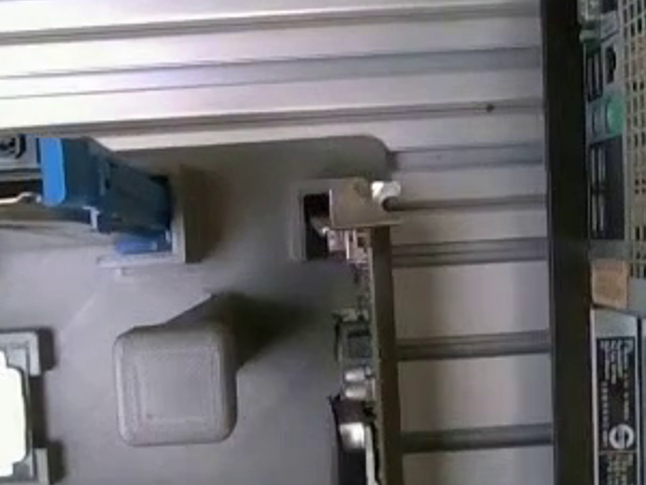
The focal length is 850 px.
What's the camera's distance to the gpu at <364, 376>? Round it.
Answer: 28 cm
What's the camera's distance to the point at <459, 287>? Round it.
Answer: 36 cm
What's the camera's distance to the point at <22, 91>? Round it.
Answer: 36 cm
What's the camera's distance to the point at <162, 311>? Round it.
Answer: 35 cm
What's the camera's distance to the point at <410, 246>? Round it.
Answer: 36 cm
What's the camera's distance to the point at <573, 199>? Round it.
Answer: 34 cm
